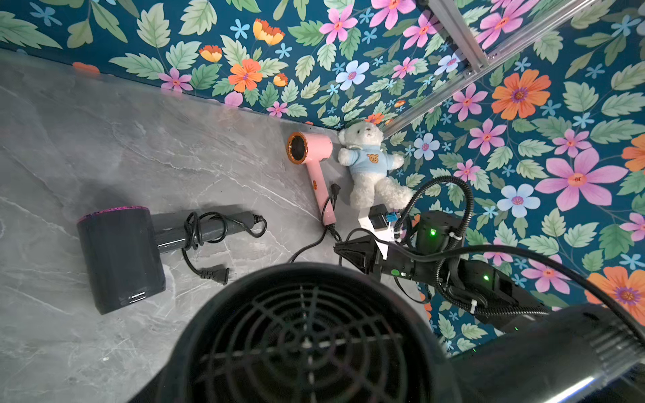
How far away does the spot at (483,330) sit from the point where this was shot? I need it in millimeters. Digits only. 706
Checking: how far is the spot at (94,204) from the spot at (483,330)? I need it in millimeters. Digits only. 1004
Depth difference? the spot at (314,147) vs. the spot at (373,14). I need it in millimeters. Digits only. 124
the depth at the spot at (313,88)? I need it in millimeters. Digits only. 573
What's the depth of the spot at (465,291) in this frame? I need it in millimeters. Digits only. 351
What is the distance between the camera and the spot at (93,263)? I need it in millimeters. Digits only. 256
